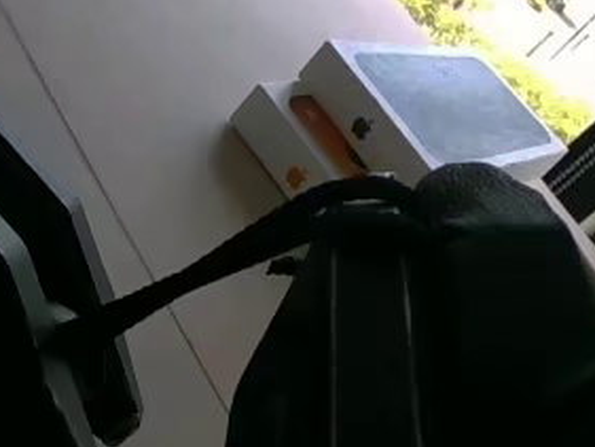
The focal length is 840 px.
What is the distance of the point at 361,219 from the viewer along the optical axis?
0.249 ft

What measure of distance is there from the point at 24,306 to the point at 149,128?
278 millimetres

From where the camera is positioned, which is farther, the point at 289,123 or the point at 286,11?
the point at 286,11

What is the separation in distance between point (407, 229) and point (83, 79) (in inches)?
11.92

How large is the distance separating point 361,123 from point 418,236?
0.32m

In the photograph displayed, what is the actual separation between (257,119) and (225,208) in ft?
0.18

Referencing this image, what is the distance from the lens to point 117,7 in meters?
0.41

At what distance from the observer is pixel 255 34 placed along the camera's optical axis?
1.566ft

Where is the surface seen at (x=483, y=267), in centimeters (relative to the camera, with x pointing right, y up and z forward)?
(1.6, -0.4, 7.0)

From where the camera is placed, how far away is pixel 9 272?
0.09m

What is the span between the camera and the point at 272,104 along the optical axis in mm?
384

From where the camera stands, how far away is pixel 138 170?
1.111ft

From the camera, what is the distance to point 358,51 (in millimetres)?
401

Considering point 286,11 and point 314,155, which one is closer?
point 314,155

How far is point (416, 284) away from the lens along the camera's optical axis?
0.07 meters

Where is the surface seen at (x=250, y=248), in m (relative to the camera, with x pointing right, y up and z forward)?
(-0.005, -0.003, 0.095)

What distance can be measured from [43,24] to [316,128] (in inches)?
5.12

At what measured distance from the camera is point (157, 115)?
371mm

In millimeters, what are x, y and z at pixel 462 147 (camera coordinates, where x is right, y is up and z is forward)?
(81, 38, 407)

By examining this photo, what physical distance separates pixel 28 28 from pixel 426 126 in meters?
0.18
